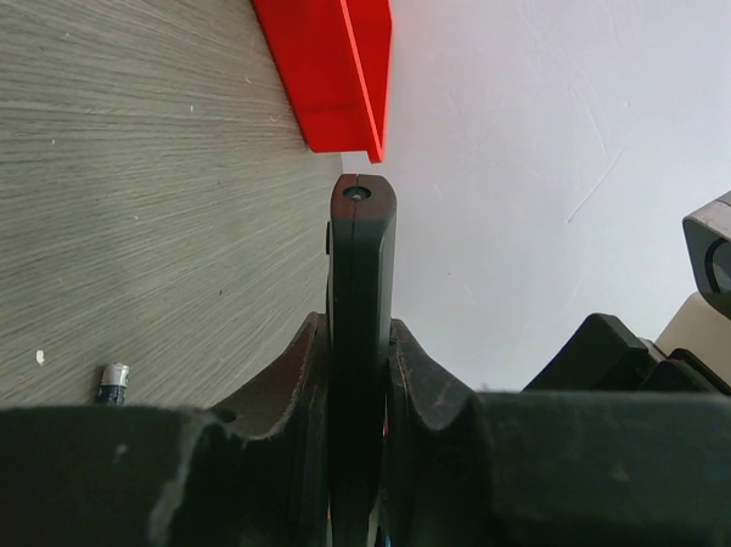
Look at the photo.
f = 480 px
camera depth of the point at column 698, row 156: 24.3 in.
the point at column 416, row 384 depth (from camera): 3.5 in.
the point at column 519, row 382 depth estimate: 29.6 in.
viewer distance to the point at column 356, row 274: 3.6 in.
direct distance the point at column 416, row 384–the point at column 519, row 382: 28.3 in.
